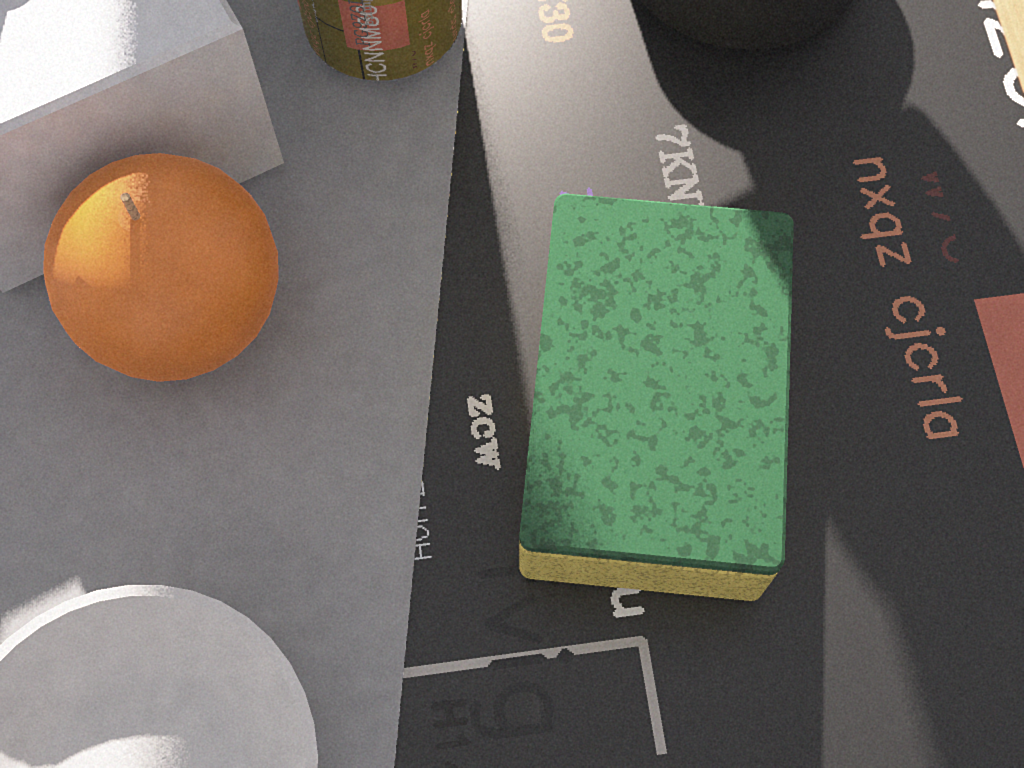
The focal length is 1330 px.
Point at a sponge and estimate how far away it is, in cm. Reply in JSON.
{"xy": [661, 399], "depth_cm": 35.6}
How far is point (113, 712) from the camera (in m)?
0.357
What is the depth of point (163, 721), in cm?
35.6
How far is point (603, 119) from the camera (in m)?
0.433
